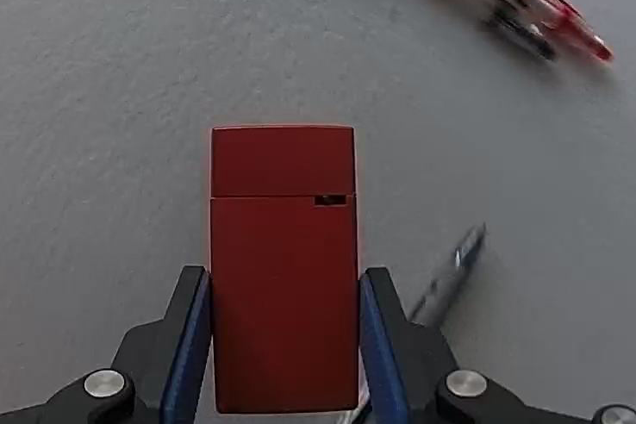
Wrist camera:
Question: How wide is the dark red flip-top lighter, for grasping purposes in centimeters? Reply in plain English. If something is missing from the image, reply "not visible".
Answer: To fit around the dark red flip-top lighter, the fingers should spread 3 cm.

